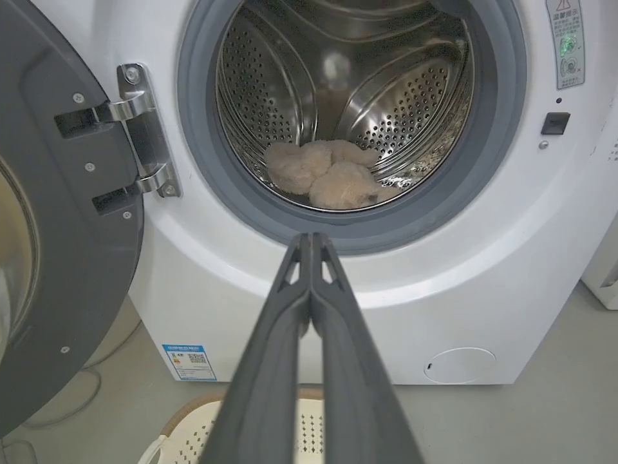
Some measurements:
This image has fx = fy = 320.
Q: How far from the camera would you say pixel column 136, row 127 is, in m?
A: 0.324
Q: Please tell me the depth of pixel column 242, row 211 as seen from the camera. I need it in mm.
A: 384
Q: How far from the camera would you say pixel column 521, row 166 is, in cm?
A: 33.1
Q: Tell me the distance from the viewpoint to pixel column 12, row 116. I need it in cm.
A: 22.9
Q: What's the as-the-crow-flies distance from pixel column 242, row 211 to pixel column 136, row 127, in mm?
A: 141
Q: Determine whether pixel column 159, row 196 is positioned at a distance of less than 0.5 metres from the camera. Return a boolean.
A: true
